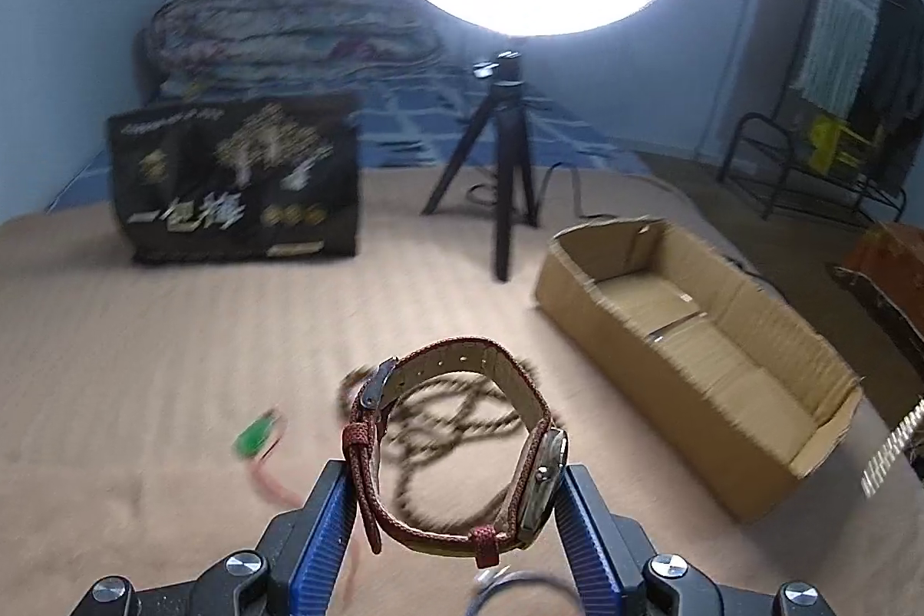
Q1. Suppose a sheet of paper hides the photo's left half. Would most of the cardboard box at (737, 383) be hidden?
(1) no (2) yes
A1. 1

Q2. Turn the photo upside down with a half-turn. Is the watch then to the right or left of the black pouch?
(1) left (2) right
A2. 1

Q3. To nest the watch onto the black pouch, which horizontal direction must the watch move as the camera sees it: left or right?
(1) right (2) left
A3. 2

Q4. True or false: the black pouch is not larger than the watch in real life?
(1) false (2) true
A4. 1

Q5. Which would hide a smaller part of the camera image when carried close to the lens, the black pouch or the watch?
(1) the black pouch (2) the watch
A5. 2

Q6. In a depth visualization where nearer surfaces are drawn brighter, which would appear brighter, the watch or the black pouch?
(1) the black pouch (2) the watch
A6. 2

